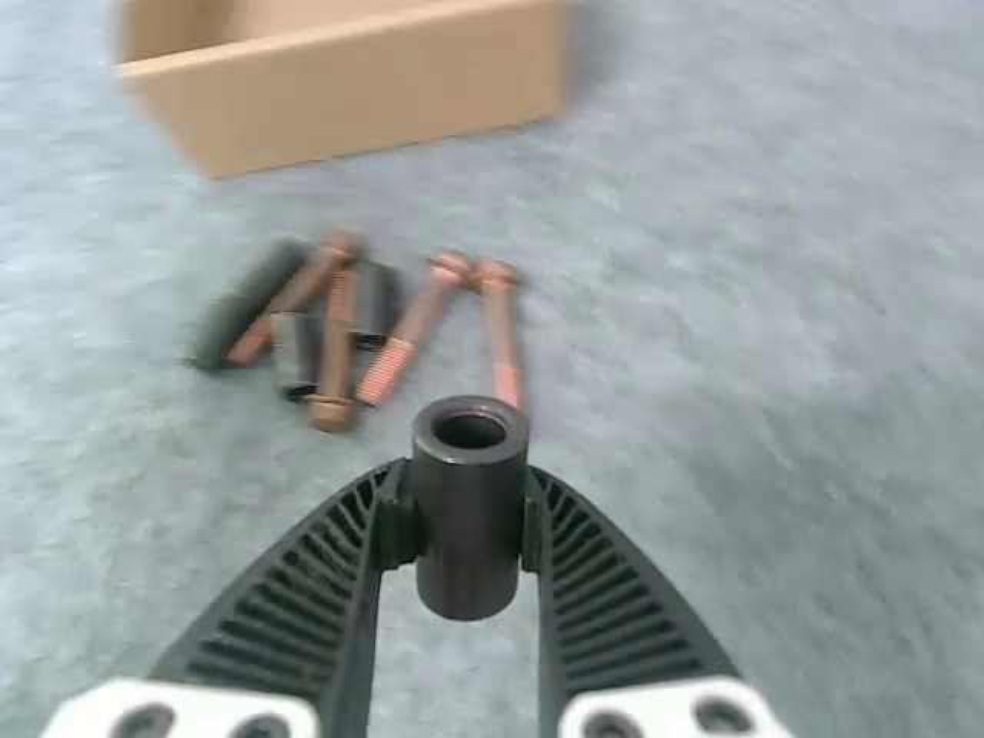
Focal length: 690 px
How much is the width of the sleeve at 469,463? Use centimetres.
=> Somewhere near 1.9 centimetres.
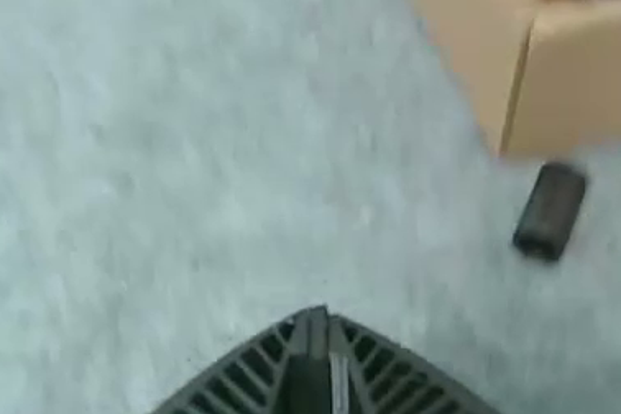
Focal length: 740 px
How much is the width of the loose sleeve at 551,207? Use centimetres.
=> Somewhere near 1.8 centimetres.
